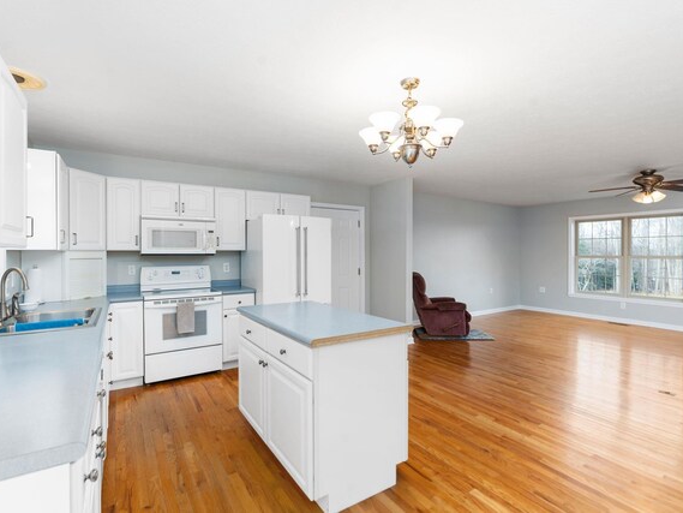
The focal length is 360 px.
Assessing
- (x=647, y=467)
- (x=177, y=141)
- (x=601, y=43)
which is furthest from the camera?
(x=177, y=141)

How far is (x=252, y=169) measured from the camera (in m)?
4.62

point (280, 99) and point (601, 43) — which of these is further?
point (280, 99)

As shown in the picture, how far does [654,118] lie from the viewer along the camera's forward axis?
284 cm

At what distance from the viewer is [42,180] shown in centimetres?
276

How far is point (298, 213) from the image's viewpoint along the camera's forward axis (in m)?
4.68

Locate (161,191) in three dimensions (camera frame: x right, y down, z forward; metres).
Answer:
(-1.91, -0.69, 3.88)

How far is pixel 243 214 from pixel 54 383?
325 cm

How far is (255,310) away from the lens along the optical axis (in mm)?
2606

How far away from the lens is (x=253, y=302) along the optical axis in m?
4.07

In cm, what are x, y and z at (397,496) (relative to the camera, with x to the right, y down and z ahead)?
(31, 130, 196)

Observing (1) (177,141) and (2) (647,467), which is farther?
(1) (177,141)

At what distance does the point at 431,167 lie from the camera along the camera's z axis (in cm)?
457

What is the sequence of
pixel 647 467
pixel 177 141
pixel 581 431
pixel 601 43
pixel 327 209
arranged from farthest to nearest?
pixel 327 209 > pixel 177 141 > pixel 581 431 > pixel 647 467 > pixel 601 43

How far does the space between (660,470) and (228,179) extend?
469cm

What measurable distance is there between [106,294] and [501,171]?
4808 mm

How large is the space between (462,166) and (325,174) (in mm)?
1771

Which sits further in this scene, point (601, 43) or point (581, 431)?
point (581, 431)

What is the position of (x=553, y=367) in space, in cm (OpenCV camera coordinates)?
(242, 125, 407)

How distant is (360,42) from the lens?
1852mm

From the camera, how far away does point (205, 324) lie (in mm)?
3789

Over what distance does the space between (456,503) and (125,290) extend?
12.2 feet

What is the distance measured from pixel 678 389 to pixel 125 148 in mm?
5884
